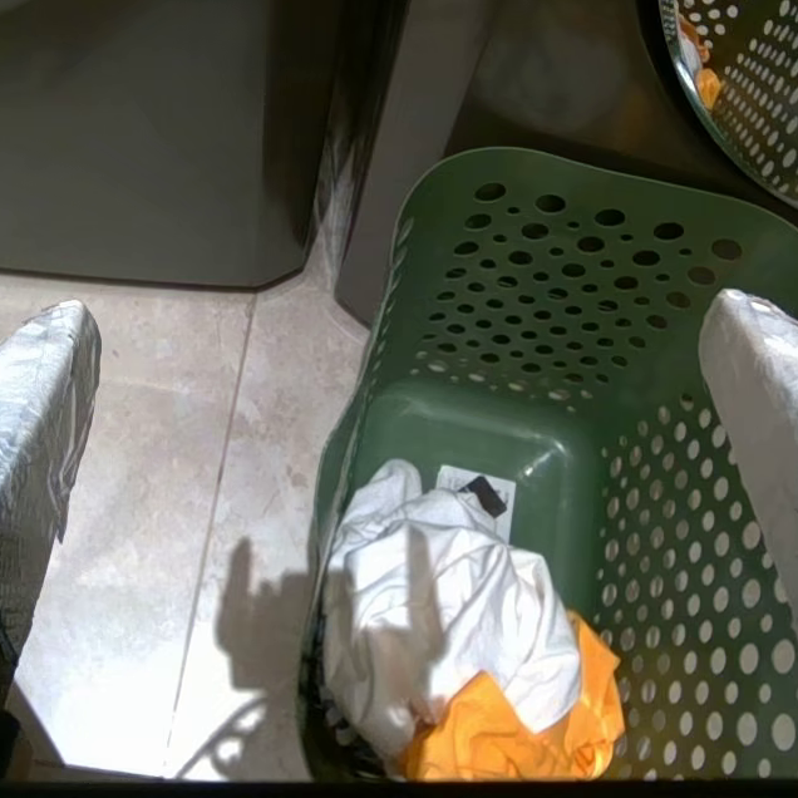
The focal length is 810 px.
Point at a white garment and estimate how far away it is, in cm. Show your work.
Pixel: (441, 605)
Opposite edges: (327, 622), (550, 579)
Size in pixels = √((550 - 327)² + (622 - 579)²) = 227 px
True size ≈ 15.6 cm
Depth = focal length × true size / size in pixels = 810 × 15.6 / 227 = 55.7 cm
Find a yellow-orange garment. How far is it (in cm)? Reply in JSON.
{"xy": [479, 745], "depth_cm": 48.3}
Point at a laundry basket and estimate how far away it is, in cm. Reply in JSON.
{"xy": [563, 260], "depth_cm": 54.1}
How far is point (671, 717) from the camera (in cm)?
51.7
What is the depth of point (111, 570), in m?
0.648
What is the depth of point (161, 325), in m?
0.739
